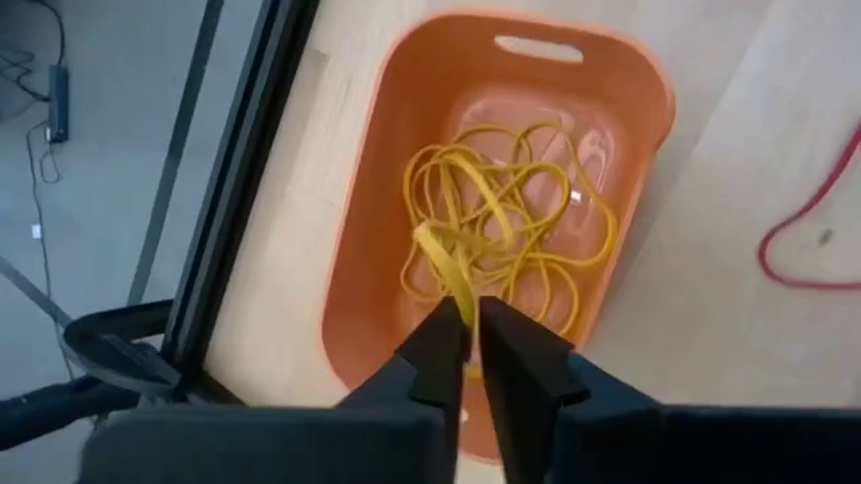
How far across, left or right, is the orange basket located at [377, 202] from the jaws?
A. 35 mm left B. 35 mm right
A.
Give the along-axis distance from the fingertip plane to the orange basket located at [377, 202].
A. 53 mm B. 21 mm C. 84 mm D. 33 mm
C.
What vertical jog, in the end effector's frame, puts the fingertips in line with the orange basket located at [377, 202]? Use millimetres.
10 mm up.
